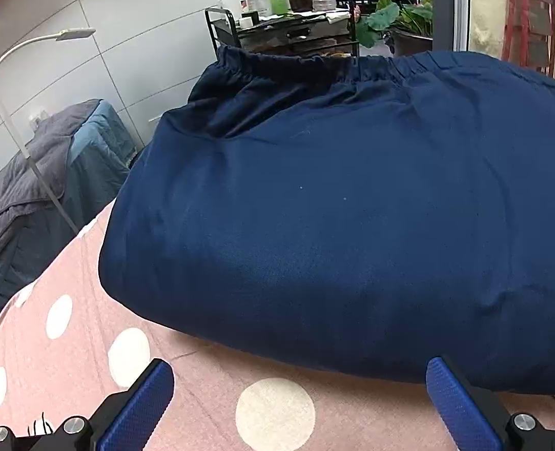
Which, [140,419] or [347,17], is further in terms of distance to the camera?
[347,17]

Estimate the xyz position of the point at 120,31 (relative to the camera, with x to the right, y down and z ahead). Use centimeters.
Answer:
(-66.2, -82.6, 100.7)

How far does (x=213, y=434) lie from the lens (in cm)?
23.9

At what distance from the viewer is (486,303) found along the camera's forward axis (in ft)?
0.419

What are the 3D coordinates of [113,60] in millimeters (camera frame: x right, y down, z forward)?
(-707, -727, 1082)

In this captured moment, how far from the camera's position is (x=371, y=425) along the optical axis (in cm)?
21.6

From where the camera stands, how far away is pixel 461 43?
1271 millimetres

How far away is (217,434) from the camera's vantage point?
23.9cm

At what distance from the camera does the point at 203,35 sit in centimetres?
113.9

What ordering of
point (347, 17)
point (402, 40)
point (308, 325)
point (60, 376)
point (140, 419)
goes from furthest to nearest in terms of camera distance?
point (402, 40) → point (347, 17) → point (60, 376) → point (308, 325) → point (140, 419)

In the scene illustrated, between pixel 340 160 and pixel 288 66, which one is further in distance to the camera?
pixel 288 66

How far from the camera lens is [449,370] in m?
0.086

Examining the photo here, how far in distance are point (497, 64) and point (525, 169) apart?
0.120 meters

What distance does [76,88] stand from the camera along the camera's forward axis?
43.18 inches

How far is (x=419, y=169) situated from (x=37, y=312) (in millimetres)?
578

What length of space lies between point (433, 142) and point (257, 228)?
0.126m

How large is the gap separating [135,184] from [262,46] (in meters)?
0.665

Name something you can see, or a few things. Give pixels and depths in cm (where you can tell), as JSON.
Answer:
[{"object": "dark navy garment", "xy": [394, 220], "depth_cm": 16.2}, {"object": "potted plant", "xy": [405, 20], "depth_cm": 170.6}, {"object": "white lamp", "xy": [74, 34]}]
